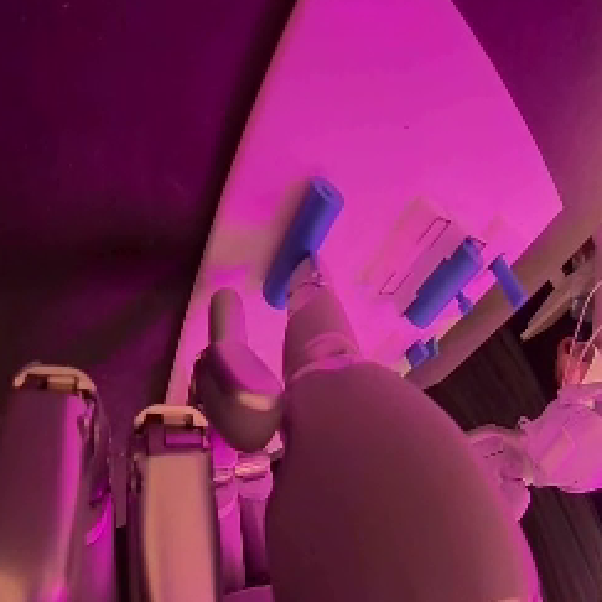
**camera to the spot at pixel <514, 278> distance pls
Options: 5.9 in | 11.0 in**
11.0 in

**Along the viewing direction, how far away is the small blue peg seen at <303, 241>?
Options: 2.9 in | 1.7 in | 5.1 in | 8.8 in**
5.1 in

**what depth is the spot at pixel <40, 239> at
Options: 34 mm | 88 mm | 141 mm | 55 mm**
88 mm

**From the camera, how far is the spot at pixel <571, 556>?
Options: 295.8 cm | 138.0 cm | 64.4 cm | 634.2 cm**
138.0 cm

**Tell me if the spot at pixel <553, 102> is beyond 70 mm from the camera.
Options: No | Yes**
Yes

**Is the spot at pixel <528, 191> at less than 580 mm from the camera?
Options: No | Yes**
Yes

